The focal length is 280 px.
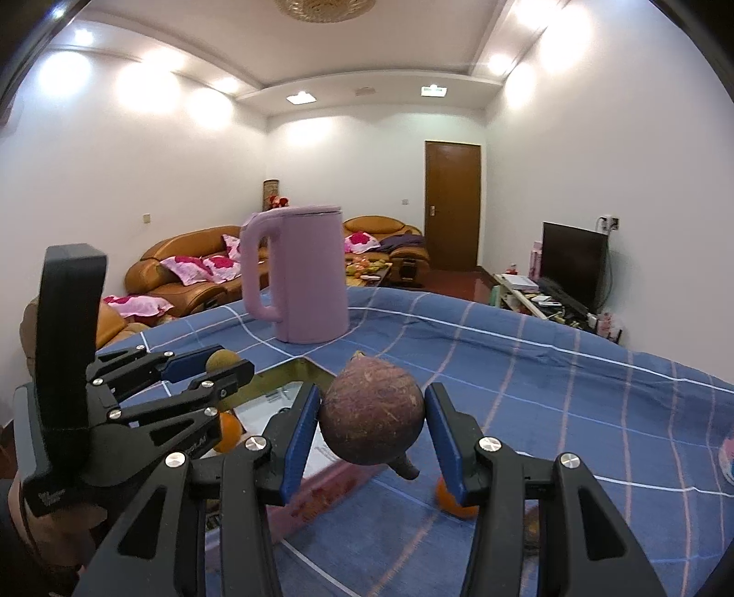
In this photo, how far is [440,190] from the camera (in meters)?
3.939

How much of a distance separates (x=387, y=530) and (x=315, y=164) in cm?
468.5

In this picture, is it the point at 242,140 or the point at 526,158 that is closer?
the point at 526,158

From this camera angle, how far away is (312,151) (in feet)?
12.832

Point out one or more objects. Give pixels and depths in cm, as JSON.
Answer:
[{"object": "purple fruit", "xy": [371, 413], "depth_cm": 9.8}, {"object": "tray", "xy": [293, 367], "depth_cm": 31.4}]

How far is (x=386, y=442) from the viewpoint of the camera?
9.8 centimetres

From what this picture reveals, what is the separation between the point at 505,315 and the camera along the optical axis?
0.388 metres

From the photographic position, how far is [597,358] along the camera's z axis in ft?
0.921

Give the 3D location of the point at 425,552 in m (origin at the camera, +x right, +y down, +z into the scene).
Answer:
(0.039, 0.165, 0.142)

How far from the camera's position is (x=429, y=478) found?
208 mm

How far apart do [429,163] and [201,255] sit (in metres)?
3.422

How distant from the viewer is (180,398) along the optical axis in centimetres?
12.2

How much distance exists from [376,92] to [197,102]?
98.12 inches

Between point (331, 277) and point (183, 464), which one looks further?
point (331, 277)

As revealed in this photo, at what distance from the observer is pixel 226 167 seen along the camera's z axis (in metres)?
3.104

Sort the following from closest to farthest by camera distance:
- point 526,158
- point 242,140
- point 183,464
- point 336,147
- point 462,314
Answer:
1. point 183,464
2. point 462,314
3. point 526,158
4. point 242,140
5. point 336,147

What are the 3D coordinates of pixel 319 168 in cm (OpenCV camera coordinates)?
(-80.9, -233.6, 399.8)

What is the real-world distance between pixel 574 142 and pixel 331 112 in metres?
3.732
